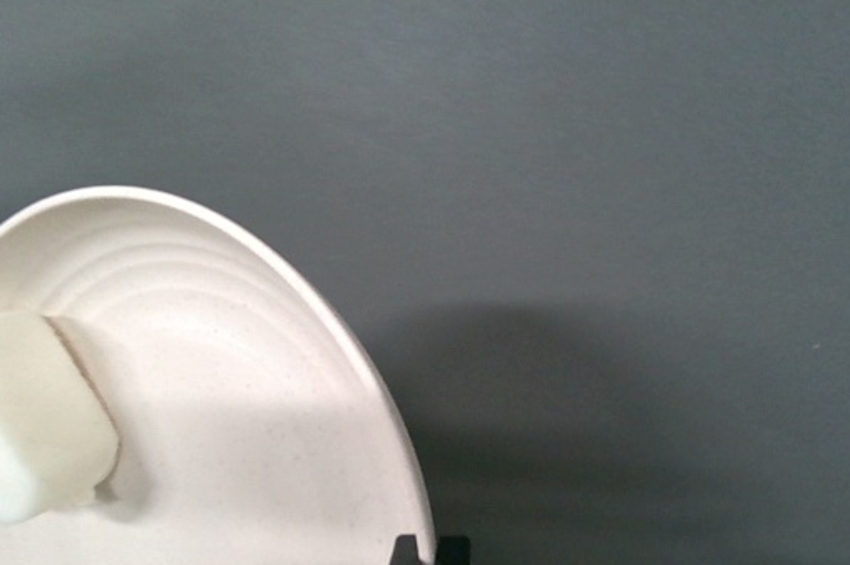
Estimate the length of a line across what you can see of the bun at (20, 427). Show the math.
Actual span ≈ 6.5 cm
Edge pixels: (20, 311), (20, 522)
Apparent span = 522 - 311 = 211 px
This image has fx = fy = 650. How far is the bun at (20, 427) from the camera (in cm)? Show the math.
Depth = focal length × actual span / apparent span = 650 × 6.5 / 211 = 20.0 cm
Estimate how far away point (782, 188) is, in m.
0.23
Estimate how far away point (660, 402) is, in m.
0.25
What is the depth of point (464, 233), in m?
0.27
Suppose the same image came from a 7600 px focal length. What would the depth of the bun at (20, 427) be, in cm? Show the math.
Depth = focal length × actual span / apparent span = 7600 × 6.5 / 211 = 234.1 cm
